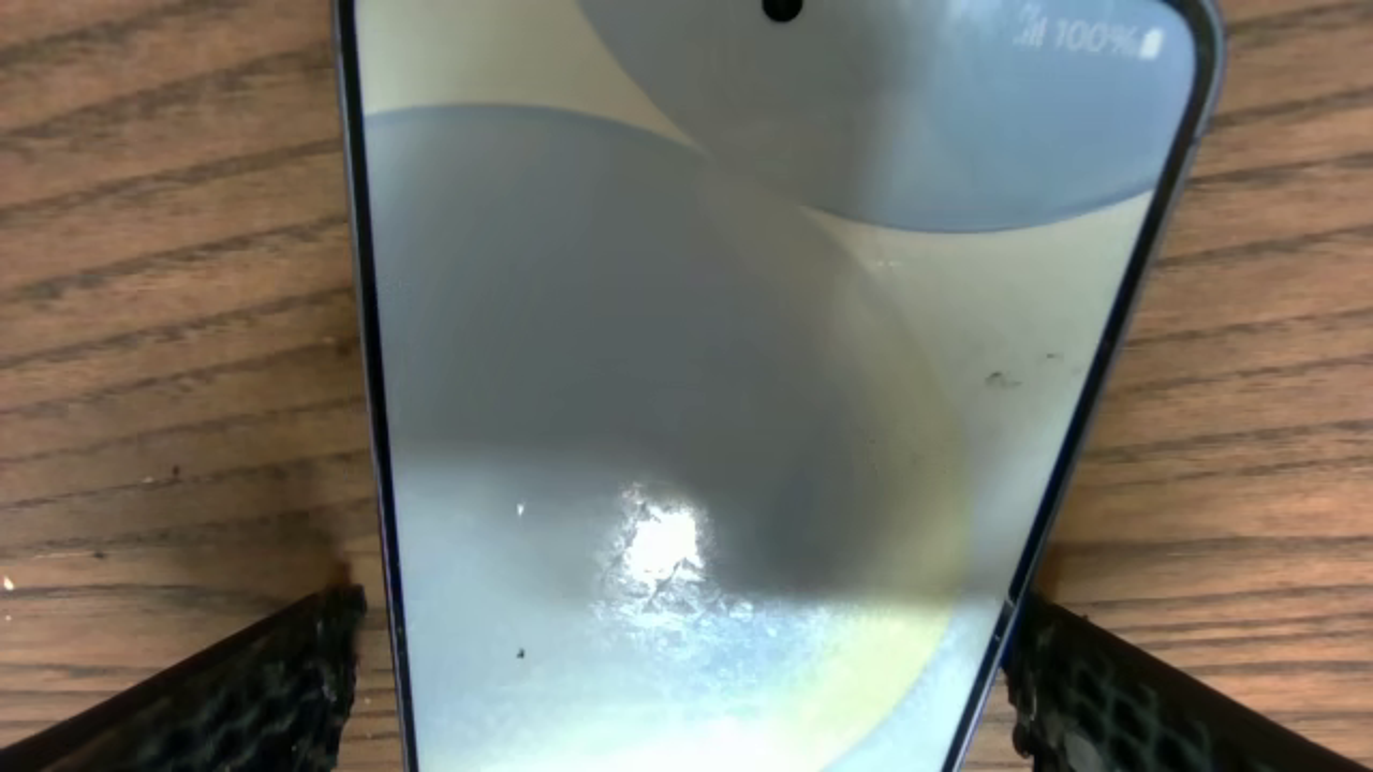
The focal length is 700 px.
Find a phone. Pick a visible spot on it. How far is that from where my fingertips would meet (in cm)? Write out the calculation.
Where the fingertips would meet: pixel (681, 634), depth ≈ 9.5 cm
Phone: pixel (760, 226), depth ≈ 7.2 cm
Forward = object depth - fingertip depth = 7.2 - 9.5 = -2.3 cm
Right of the fingertips ≈ 0.8 cm
Down from the fingertips ≈ -5.0 cm
Straight-line distance = √(forward² + right² + down²) = √((-2.3)² + 0.8² + (-5.0)²) = 5.6 cm
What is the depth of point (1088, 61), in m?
0.07
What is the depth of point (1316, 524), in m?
0.09
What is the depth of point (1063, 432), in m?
0.08
